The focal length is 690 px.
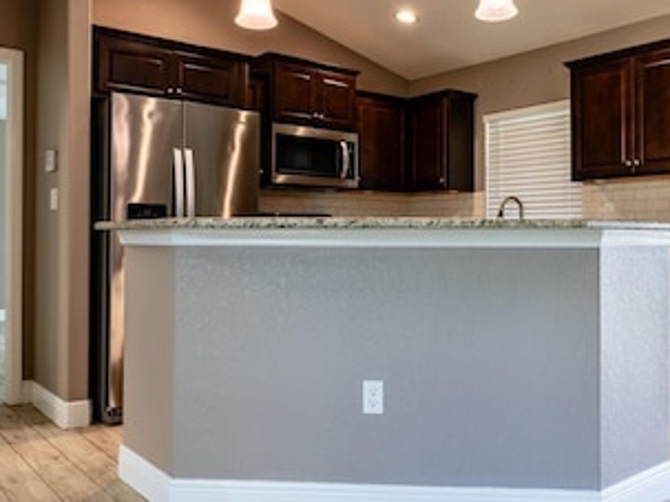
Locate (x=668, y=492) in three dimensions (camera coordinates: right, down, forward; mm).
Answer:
(1289, 925, 2655)

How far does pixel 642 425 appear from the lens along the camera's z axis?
254 centimetres

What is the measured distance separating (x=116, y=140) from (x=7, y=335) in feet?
4.86

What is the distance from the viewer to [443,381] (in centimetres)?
241

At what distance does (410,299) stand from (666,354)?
1071mm

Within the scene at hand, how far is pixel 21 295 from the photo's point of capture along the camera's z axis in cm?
429

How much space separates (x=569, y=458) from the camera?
2.37 m

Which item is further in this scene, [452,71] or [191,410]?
[452,71]

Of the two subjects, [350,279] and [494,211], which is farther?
[494,211]

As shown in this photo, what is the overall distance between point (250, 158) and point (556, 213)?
2259 mm

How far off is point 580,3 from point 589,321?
9.34 ft

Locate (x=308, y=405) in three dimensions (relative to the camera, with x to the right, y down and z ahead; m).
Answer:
(-0.09, 0.54, 2.48)

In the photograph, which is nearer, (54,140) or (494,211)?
(54,140)

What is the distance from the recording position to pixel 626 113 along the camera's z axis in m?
4.20

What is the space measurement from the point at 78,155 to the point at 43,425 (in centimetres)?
146

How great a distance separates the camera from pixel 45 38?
4.10 m

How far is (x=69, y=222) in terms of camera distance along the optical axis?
3.77m

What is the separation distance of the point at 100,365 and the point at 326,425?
191 centimetres

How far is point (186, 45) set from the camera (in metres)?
4.43

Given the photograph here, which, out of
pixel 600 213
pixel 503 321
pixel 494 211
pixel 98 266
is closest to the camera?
pixel 503 321

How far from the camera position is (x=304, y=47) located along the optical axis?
18.1 feet

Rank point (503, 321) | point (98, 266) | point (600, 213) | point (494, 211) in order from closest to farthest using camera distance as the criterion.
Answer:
point (503, 321) < point (98, 266) < point (600, 213) < point (494, 211)

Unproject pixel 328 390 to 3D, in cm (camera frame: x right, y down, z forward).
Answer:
(-2, 49, 247)
